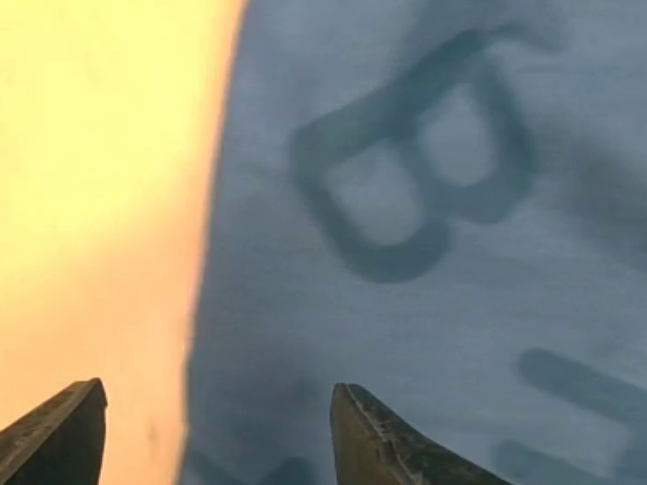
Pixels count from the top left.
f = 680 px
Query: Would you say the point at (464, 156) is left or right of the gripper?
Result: right
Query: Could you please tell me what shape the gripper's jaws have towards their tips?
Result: Tapered, narrowing towards the tips
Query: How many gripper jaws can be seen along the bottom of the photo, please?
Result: Two gripper jaws can be seen.
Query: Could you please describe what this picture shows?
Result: A blurry close-up shows a blue-grey surface with darker markings, including a tilted letter B, beside a brightly lit yellow-orange area, with dark gripper jaws at the bottom edge.
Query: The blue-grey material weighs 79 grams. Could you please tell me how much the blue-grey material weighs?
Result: The blue-grey material weighs 79 grams.
